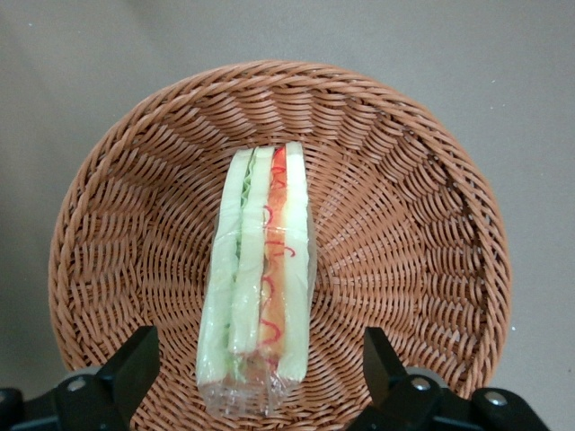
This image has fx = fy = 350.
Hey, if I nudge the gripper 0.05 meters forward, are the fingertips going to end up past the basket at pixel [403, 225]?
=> no
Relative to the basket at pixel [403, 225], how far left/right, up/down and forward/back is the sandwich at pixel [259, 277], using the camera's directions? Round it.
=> left by 0.10 meters, down by 0.02 meters, back by 0.09 meters
